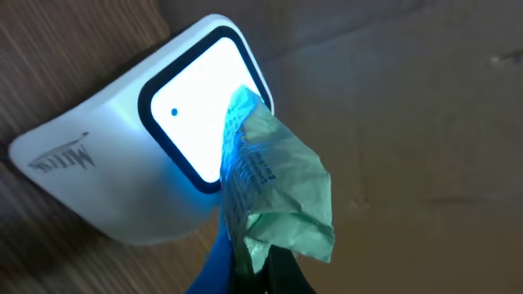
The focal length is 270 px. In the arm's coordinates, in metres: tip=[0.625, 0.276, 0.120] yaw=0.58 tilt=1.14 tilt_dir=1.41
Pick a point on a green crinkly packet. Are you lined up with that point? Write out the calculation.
Green crinkly packet: pixel (281, 192)
Where the gripper would land if lowered straight down: (258, 243)
Error right in the picture: about -0.015 m (measured in the arm's xy plane; from this camera angle, the point appears right of the landing spot)
Error up in the picture: about 0.016 m
Picture right, in the arm's axes = (cos(yaw), sin(yaw)) = (cos(0.58), sin(0.58)) = (0.836, 0.548)
Picture up, in the arm's axes = (-sin(yaw), cos(yaw)) = (-0.548, 0.836)
Move = error right * picture right + error up * picture up = -0.015 * (0.836, 0.548) + 0.016 * (-0.548, 0.836) = (-0.021, 0.005) m
Goal = tip + move = (0.625, 0.276) + (-0.021, 0.005) = (0.604, 0.281) m
Distance to move = sqrt((-0.021)^2 + 0.005^2) = 0.022 m
Lined up (within 0.02 m)? 0.022 >= 0.02, so no
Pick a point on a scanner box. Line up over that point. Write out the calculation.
Scanner box: pixel (122, 184)
Where the gripper would land if lowered straight down: (258, 243)
Error right in the picture: about -0.017 m
Error up in the picture: about 0.025 m
Picture right, in the arm's axes = (cos(yaw), sin(yaw)) = (cos(0.58), sin(0.58)) = (0.836, 0.548)
Picture up, in the arm's axes = (-sin(yaw), cos(yaw)) = (-0.548, 0.836)
Move = error right * picture right + error up * picture up = -0.017 * (0.836, 0.548) + 0.025 * (-0.548, 0.836) = (-0.028, 0.012) m
Goal = tip + move = (0.625, 0.276) + (-0.028, 0.012) = (0.597, 0.288) m
Distance to move = sqrt((-0.028)^2 + 0.012^2) = 0.030 m
Lined up to begin with (within 0.02 m)? 0.030 >= 0.02, so no
